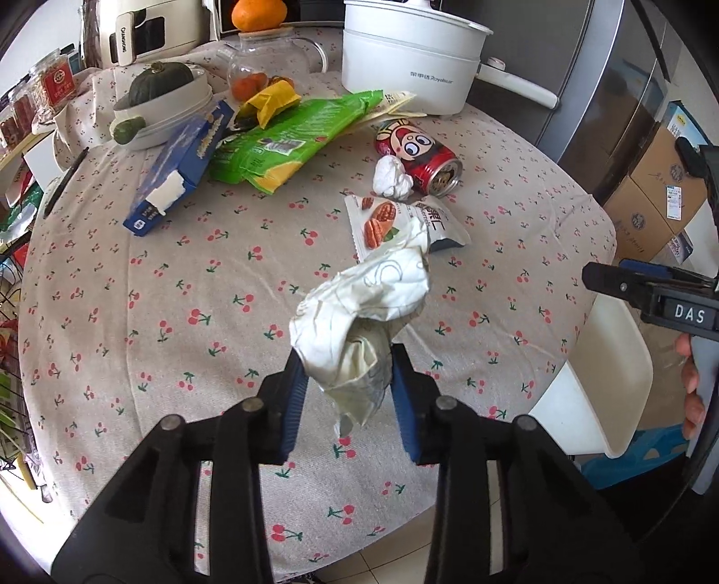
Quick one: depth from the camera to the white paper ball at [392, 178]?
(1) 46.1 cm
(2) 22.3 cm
2
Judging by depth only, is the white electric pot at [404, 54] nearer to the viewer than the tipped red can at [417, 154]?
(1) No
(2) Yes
1
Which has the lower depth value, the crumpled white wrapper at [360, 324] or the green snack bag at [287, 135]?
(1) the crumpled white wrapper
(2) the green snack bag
1
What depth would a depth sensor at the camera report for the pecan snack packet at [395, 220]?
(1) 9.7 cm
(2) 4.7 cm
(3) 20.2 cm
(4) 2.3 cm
3
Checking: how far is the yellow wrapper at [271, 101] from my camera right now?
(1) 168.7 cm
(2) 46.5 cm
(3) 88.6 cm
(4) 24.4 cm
4
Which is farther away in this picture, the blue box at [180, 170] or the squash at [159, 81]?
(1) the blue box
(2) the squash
2
